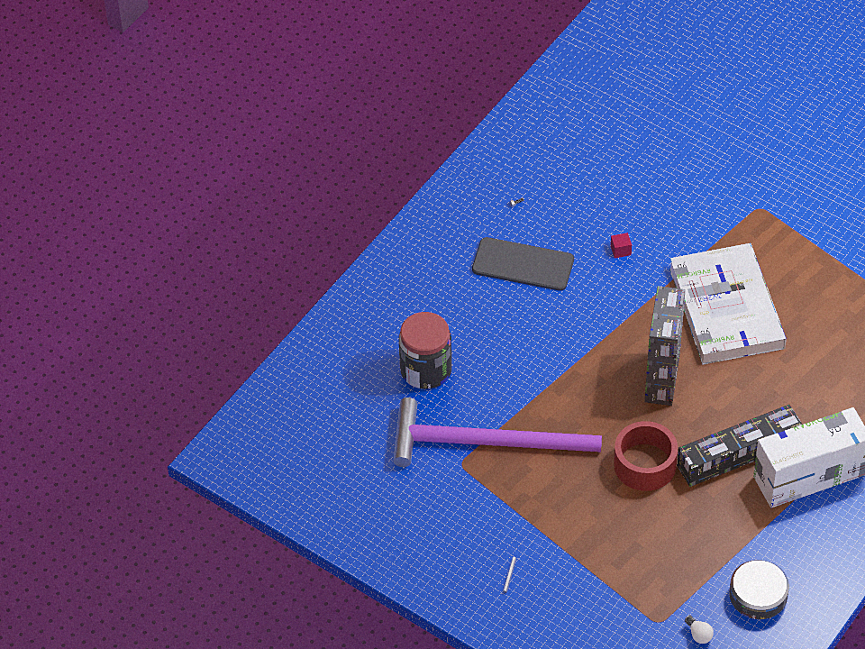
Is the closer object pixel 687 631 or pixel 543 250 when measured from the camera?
pixel 687 631

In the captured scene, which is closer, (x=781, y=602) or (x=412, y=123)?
(x=781, y=602)

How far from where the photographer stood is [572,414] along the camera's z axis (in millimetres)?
4277

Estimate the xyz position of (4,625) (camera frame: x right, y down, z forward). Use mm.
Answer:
(-786, 553, 5145)

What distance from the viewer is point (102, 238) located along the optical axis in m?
5.688

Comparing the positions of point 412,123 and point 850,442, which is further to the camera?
point 412,123

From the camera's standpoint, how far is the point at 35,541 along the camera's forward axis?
5.253 meters

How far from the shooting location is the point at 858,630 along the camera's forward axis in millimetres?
5101

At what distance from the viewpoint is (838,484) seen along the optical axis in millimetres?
4188

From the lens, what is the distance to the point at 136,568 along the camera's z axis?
17.102 ft

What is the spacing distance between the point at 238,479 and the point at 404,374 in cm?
30.6

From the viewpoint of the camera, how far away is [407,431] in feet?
13.886

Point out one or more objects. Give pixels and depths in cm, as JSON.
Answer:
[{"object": "hammer", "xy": [478, 436], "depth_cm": 422.7}]

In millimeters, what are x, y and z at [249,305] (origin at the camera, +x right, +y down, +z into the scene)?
(-366, -39, 5578)

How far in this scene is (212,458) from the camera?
4.242 metres

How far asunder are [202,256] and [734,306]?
1602 millimetres

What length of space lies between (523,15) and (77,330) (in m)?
1.227

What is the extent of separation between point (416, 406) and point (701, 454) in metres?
0.443
